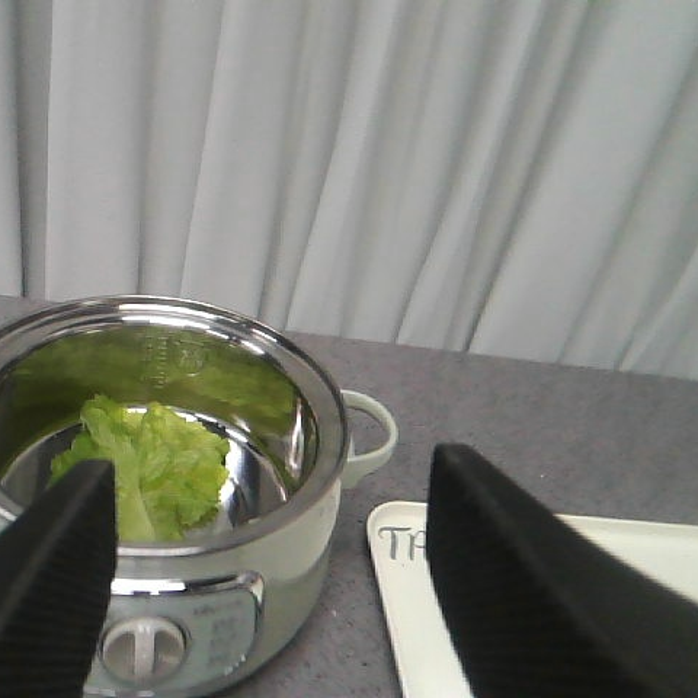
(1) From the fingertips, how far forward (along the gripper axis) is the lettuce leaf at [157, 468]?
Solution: 0.295 metres.
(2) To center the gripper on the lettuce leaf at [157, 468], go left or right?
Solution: Left.
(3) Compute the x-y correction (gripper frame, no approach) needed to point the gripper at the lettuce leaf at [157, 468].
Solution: 0.065 metres left and 0.190 metres down.
